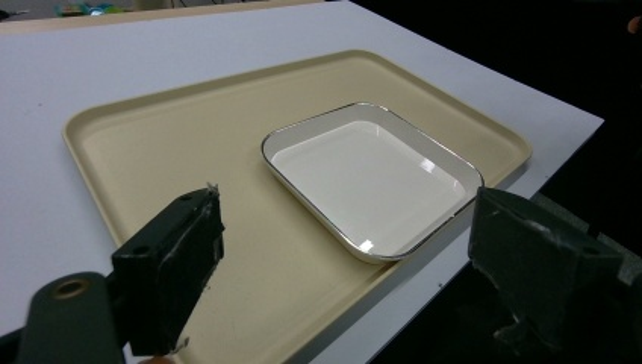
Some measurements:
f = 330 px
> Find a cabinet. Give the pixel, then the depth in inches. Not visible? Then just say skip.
skip
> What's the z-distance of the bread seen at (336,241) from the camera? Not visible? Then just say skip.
skip
